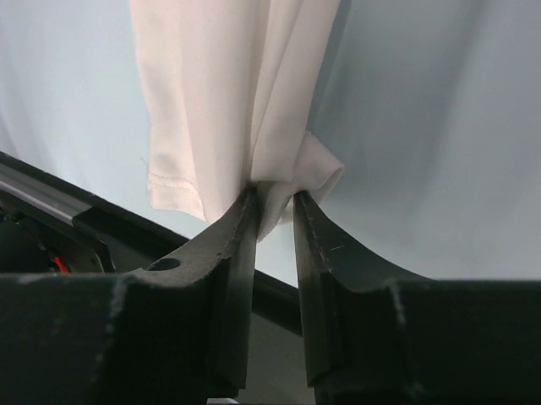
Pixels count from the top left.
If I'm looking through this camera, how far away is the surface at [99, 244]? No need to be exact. approximately 26 cm
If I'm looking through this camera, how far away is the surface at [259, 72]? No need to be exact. approximately 12 cm
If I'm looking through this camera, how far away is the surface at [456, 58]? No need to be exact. approximately 10 cm
